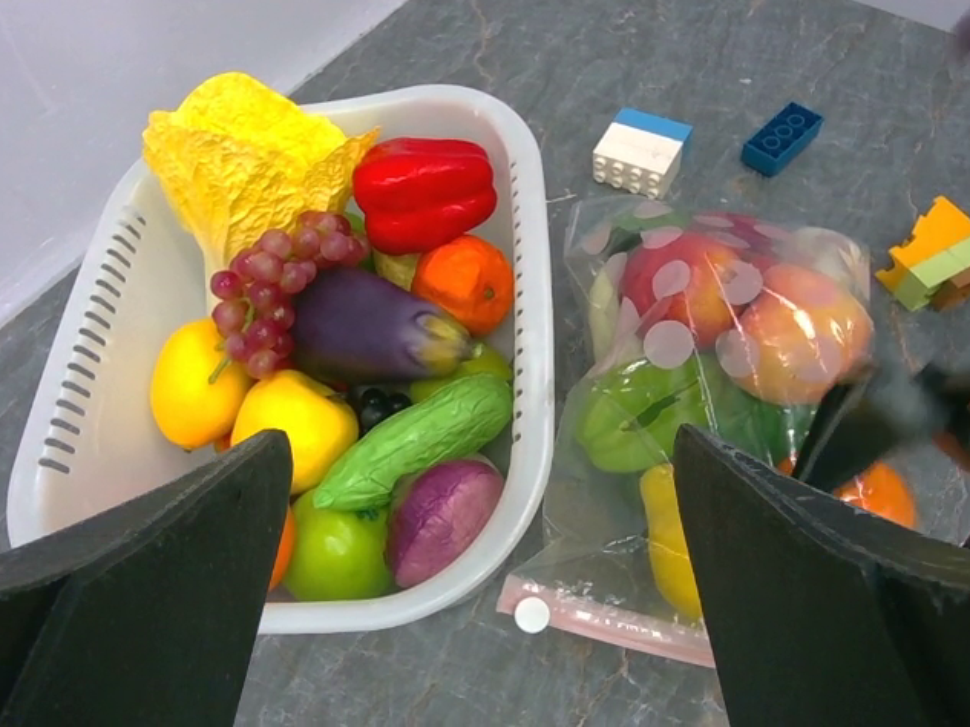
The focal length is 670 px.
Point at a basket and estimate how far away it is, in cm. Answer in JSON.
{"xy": [97, 457], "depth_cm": 38.6}
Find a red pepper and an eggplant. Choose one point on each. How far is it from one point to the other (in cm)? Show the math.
Red pepper: pixel (422, 178), depth ≈ 41.2 cm
Eggplant: pixel (376, 336), depth ≈ 39.1 cm
Gap in the image plane ≈ 10.2 cm
Depth gap = 41.2 - 39.1 = 2.1 cm
Straight-line distance = √(gap in the image plane² + depth gap²) = √(10.2² + 2.1²) = 10.4 cm
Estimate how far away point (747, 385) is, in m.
0.344
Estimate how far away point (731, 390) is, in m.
0.348
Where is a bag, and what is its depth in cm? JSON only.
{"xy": [724, 296], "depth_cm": 34.7}
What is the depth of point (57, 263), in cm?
62.9
